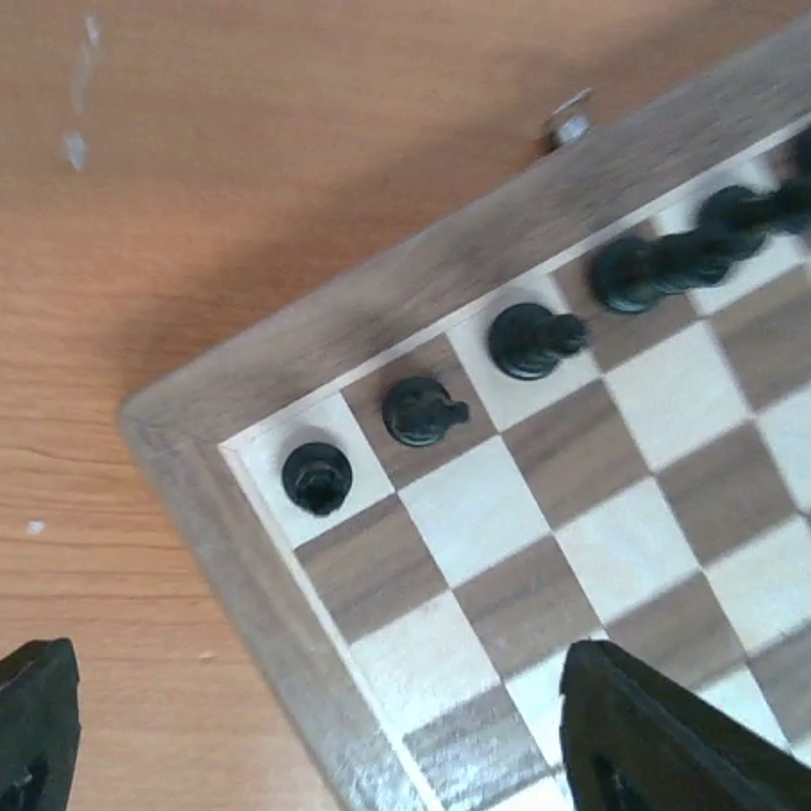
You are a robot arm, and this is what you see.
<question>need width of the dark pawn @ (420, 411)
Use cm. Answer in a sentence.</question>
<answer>Edge to edge, the dark pawn @ (420, 411) spans 1.7 cm.</answer>
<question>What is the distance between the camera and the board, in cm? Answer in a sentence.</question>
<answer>The board lies at roughly 18.3 cm from the camera.</answer>
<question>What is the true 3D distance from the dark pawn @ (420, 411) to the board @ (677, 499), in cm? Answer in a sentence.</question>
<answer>In the real scene, the dark pawn @ (420, 411) and the board @ (677, 499) are separated by 7.9 cm, point to point.</answer>
